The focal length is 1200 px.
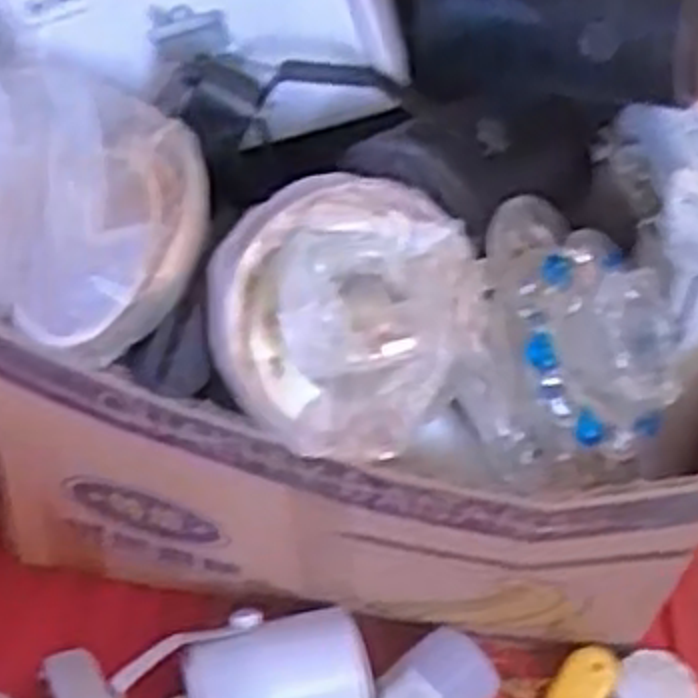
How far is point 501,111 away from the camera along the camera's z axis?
2.229ft

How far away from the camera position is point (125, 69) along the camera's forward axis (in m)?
0.681

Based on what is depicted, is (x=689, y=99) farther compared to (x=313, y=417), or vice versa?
(x=689, y=99)

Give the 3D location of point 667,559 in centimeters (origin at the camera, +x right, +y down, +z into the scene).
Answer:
(18.4, 12.1, 69.8)

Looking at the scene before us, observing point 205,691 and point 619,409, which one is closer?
point 619,409

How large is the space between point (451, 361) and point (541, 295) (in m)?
0.057

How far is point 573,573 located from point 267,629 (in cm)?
20.5

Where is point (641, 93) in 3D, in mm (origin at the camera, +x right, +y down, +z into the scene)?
(164, -144, 668)

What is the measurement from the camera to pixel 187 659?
754 millimetres

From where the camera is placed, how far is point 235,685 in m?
0.763

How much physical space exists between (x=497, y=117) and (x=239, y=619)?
0.357 meters

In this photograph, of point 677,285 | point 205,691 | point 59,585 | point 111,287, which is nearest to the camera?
point 111,287

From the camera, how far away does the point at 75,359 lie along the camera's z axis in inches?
24.53

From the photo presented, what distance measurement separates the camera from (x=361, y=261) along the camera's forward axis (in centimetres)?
58.3

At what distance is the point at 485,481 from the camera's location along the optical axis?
607mm

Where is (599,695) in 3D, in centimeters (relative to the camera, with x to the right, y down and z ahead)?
(16.7, 23.1, 80.8)

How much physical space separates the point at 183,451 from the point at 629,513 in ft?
0.795

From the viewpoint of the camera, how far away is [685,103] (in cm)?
67.1

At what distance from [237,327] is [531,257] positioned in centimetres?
17.0

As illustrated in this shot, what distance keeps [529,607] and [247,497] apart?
20.3 cm

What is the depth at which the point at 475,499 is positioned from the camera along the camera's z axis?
61.6 centimetres

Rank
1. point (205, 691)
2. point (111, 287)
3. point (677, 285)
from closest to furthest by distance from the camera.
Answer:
point (111, 287), point (677, 285), point (205, 691)

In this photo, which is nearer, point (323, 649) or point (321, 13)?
point (321, 13)
